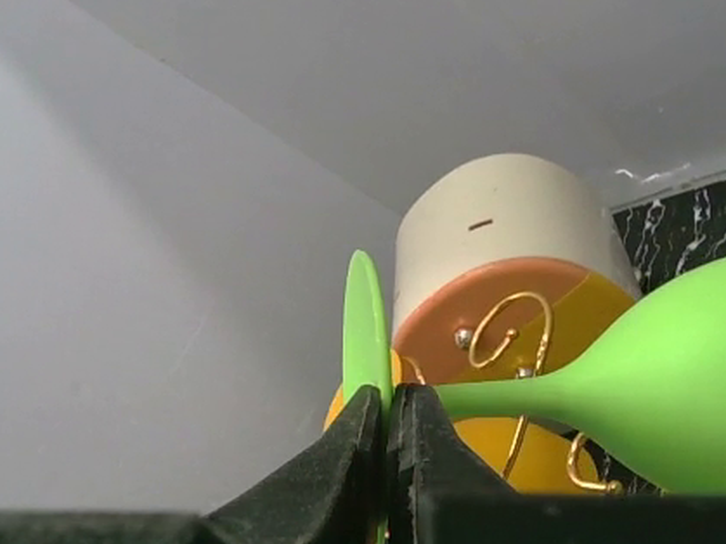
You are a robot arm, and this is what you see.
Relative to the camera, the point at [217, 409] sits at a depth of 35 inches.
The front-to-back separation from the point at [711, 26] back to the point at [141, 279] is 11 inches.
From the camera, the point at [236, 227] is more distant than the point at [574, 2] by 12 inches.
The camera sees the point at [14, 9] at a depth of 33 inches.
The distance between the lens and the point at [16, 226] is 32 inches.
